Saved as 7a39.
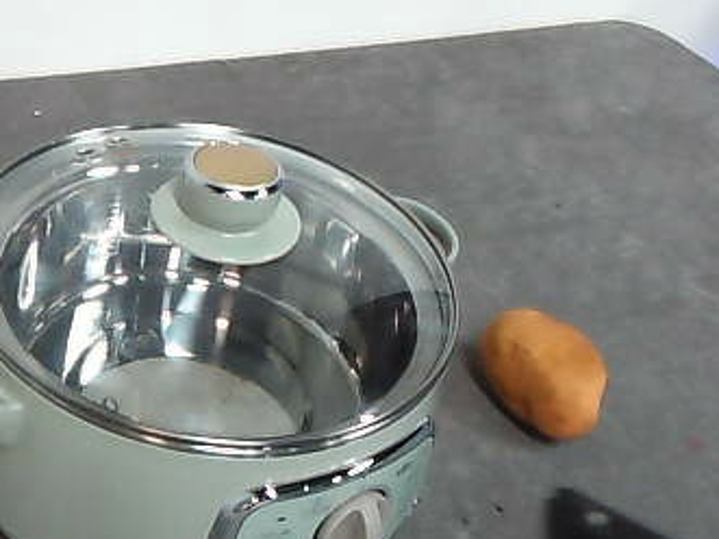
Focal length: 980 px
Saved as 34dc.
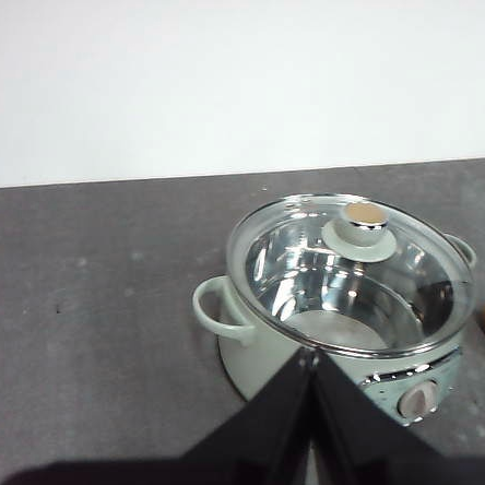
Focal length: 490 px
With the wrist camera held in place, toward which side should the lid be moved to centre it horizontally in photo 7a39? Right
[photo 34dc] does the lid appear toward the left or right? Right
